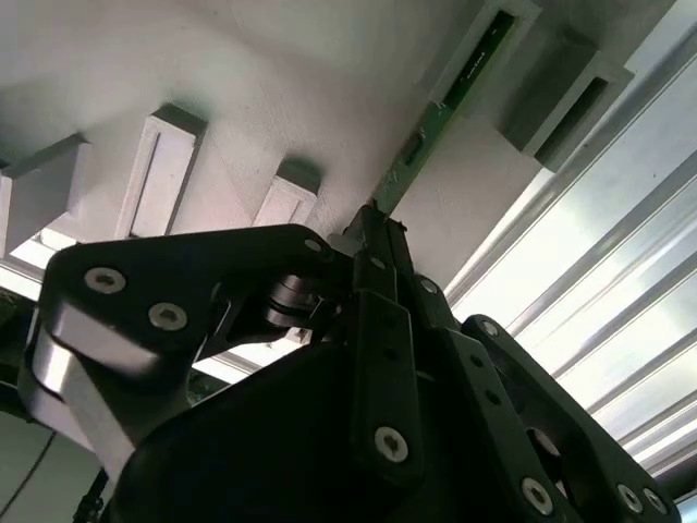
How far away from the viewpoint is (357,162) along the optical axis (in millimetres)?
165

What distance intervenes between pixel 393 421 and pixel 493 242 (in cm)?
13.8

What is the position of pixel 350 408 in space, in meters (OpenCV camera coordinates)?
(0.001, 0.024, 0.069)

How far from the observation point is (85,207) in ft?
0.582

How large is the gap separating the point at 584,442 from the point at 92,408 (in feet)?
0.316

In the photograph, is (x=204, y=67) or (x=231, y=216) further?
(x=231, y=216)

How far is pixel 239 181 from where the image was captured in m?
0.169

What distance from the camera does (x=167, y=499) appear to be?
5.2cm

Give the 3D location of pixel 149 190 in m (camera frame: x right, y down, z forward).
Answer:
(-0.075, -0.026, 0.163)

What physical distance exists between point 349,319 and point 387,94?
0.091m

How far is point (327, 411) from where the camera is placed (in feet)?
0.246

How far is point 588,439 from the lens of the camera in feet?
0.299

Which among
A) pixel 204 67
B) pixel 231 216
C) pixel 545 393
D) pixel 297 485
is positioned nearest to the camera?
pixel 297 485

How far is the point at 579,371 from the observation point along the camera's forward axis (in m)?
0.233

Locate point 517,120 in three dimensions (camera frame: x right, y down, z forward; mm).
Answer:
(62, -50, 155)

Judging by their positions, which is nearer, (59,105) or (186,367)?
(186,367)

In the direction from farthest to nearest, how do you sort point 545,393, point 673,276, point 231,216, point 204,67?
point 673,276, point 231,216, point 204,67, point 545,393

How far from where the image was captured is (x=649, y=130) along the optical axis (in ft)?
0.538

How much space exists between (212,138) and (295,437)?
125 mm

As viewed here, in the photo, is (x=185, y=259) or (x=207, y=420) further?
(x=185, y=259)

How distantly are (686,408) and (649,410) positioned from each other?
0.020 metres

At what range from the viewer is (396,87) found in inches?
5.93

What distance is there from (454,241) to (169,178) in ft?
0.382
